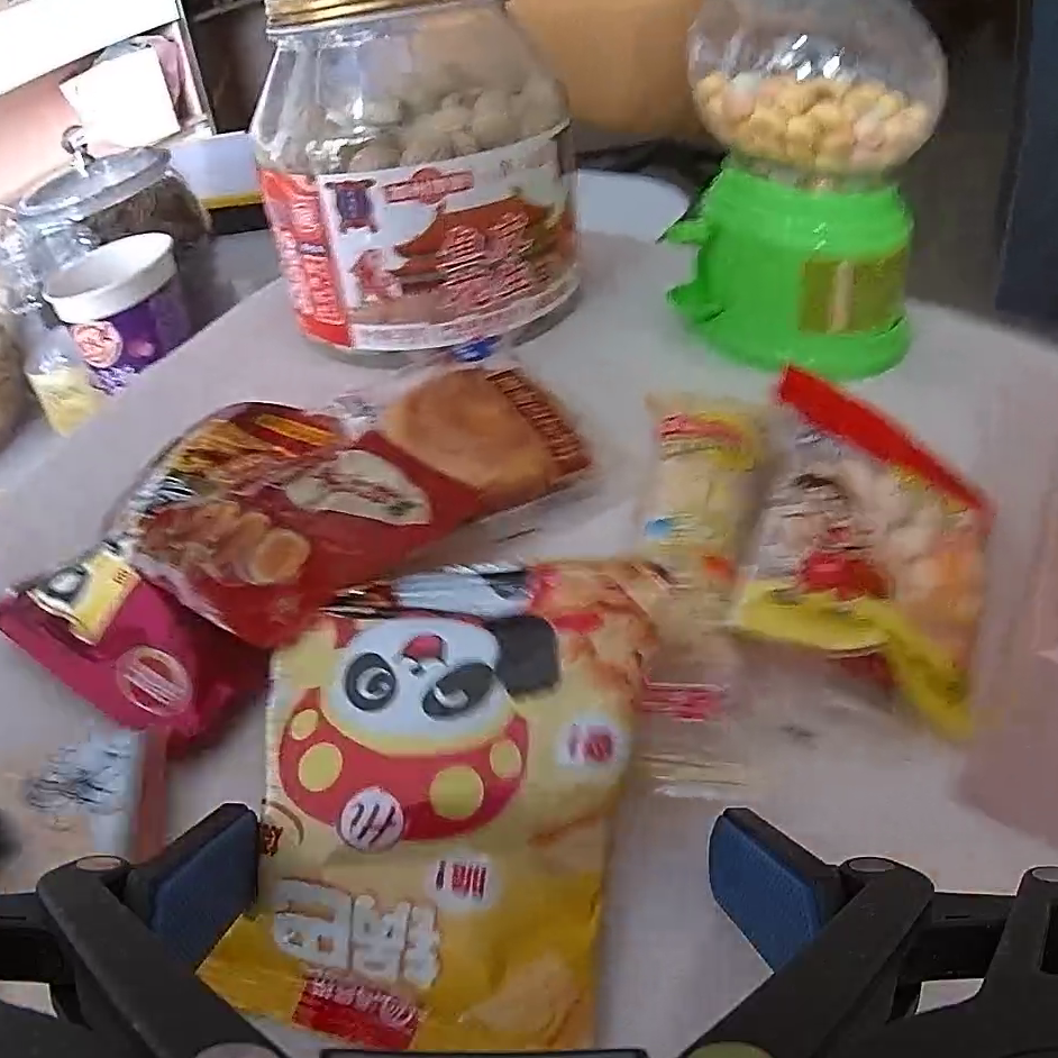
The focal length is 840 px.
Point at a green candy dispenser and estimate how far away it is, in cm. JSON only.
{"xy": [818, 73], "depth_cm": 19.8}
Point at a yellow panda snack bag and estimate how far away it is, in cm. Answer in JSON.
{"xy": [449, 722], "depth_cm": 14.7}
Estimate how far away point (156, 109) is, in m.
1.748
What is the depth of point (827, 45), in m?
0.193
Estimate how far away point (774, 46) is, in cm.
20.0
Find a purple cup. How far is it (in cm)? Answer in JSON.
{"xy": [119, 301], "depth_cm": 40.9}
